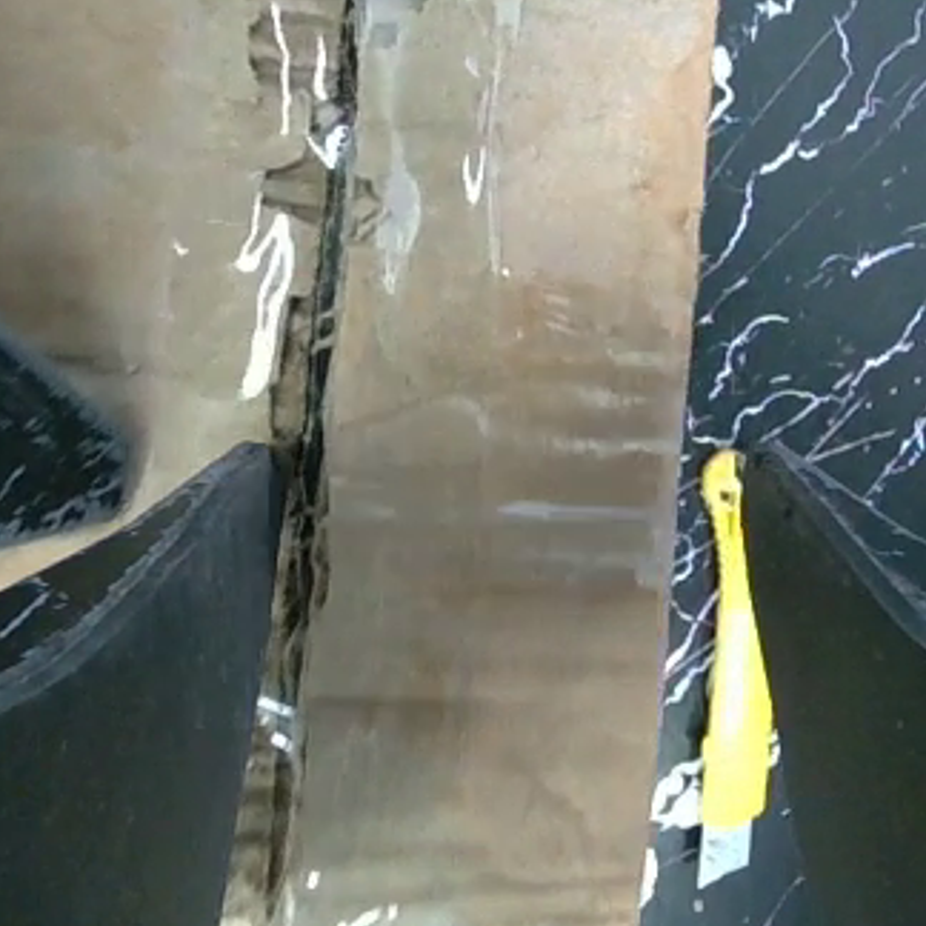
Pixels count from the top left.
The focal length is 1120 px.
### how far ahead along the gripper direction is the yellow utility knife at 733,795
0.044 meters.

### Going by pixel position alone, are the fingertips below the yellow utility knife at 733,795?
No.

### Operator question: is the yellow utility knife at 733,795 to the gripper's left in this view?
No.

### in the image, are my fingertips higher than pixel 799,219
No.

